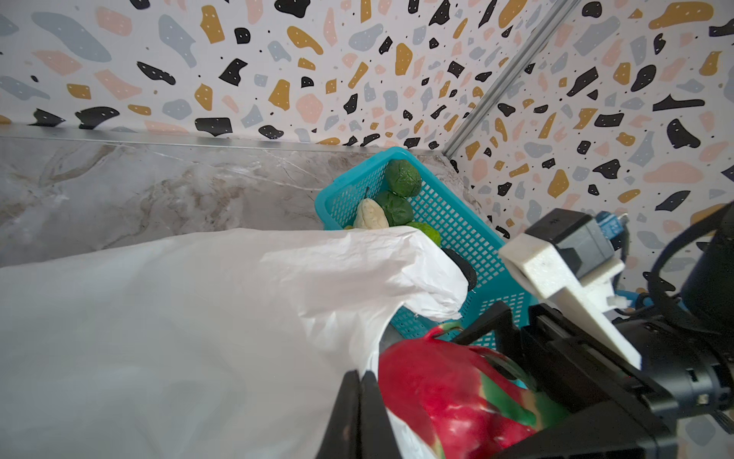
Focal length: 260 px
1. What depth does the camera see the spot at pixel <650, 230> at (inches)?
21.1 in
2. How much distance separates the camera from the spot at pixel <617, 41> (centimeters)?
52.7 cm
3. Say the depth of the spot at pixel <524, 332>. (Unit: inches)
7.7 in
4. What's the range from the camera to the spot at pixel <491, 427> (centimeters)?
14.2 cm
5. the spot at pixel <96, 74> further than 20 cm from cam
Yes
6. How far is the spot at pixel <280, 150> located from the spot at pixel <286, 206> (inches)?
5.5 in
